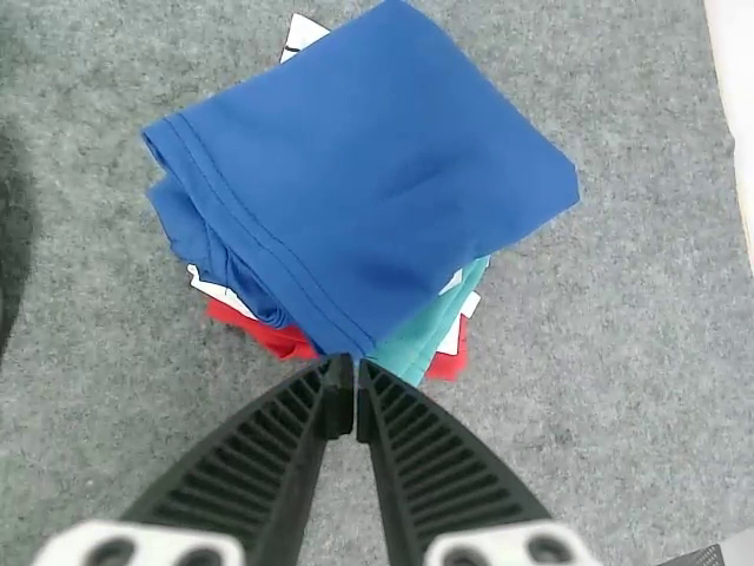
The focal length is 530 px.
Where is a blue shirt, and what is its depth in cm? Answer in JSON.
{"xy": [366, 201], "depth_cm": 24.6}
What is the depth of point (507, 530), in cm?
7.8
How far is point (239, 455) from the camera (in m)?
0.09
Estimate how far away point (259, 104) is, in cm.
25.1
